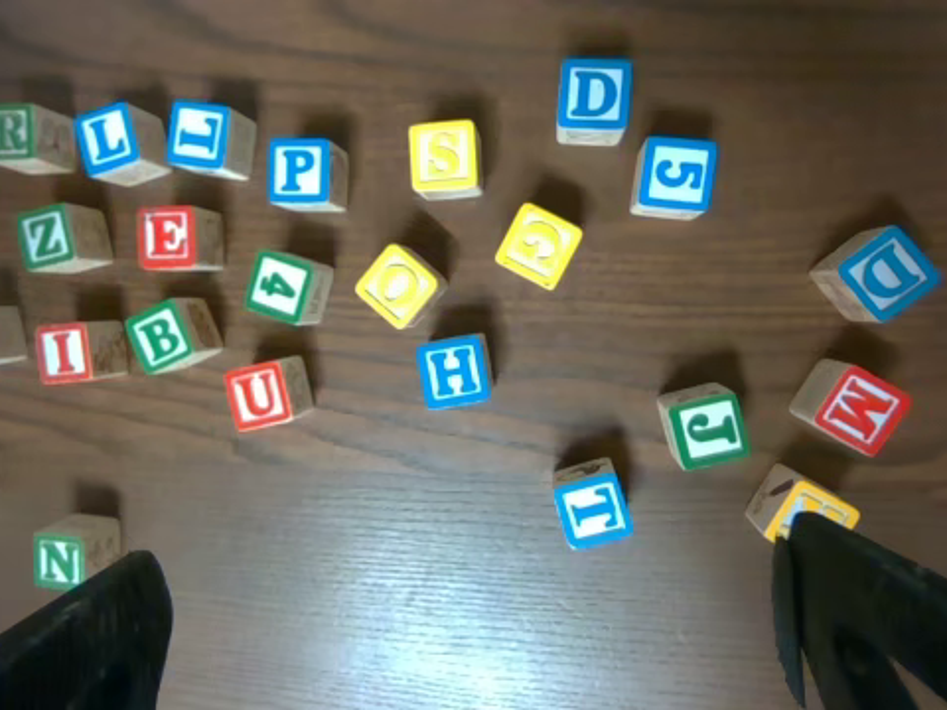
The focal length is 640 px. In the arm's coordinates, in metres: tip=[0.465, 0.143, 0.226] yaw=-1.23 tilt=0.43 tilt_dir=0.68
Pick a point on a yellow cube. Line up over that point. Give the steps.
Yellow cube: at (541, 243)
Where the gripper would land: (523, 409)
Offset right in the picture ~ 0.009 m
Offset up in the picture ~ 0.079 m
Picture right, in the arm's axes = (cos(yaw), sin(yaw)) = (cos(-1.23), sin(-1.23)) = (0.334, -0.942)
Picture up, in the arm's axes = (-sin(yaw), cos(yaw)) = (0.942, 0.334)
Move = offset right * picture right + offset up * picture up = 0.009 * (0.334, -0.942) + 0.079 * (0.942, 0.334) = (0.077, 0.018) m
New position = tip + move = (0.465, 0.143) + (0.077, 0.018) = (0.542, 0.161) m
Distance to move = sqrt(0.077**2 + 0.018**2) = 0.079 m
Lined up before moving (within 0.02 m)? 0.079 >= 0.02, so no
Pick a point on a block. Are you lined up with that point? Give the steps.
Block: at (874, 277)
Where the gripper would land: (523, 409)
Offset right in the picture ~ 0.149 m
Offset up in the picture ~ 0.064 m
Picture right, in the arm's axes = (cos(yaw), sin(yaw)) = (cos(-1.23), sin(-1.23)) = (0.334, -0.942)
Picture up, in the arm's axes = (-sin(yaw), cos(yaw)) = (0.942, 0.334)
Move = offset right * picture right + offset up * picture up = 0.149 * (0.334, -0.942) + 0.064 * (0.942, 0.334) = (0.110, -0.119) m
New position = tip + move = (0.465, 0.143) + (0.110, -0.119) = (0.575, 0.024) m
Distance to move = sqrt(0.110**2 + (-0.119)**2) = 0.162 m
Lined up (within 0.02 m)? 0.162 >= 0.02, so no
